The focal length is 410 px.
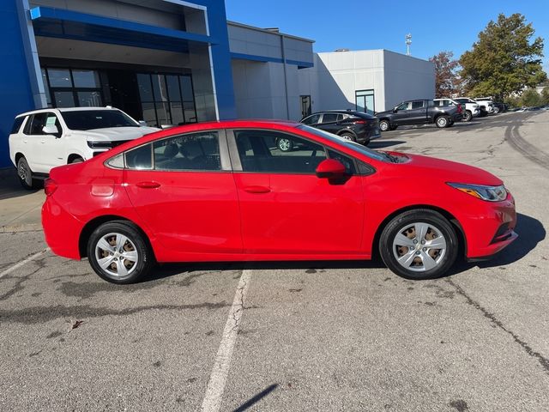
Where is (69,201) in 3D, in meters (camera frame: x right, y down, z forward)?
(-2.16, -0.05, 4.30)

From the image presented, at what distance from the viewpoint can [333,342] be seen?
3.09m

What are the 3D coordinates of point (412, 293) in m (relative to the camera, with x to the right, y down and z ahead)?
(1.27, 0.81, 3.75)

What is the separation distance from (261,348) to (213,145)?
2086 mm

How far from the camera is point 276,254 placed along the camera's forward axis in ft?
13.5

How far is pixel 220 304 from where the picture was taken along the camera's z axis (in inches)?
151

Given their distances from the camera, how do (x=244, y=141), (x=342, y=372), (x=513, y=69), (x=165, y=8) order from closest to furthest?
(x=342, y=372) < (x=244, y=141) < (x=165, y=8) < (x=513, y=69)

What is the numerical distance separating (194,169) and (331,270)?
1797mm

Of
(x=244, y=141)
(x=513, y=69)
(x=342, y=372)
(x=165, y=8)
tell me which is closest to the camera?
(x=342, y=372)

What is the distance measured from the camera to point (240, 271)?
4.57m

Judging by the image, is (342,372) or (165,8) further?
(165,8)

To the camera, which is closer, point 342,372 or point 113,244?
point 342,372

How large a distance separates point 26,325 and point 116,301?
77cm

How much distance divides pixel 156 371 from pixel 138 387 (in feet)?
0.61

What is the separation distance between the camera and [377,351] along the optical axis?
2941mm

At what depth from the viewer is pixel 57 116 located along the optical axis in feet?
29.7

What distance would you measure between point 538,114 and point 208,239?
133 feet

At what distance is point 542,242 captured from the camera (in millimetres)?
4789

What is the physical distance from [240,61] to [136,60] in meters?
6.27

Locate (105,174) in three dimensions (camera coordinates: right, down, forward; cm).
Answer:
(-178, -33, 429)

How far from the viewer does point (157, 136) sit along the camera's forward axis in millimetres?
4289

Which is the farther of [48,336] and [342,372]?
[48,336]

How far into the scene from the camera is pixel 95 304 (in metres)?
4.00
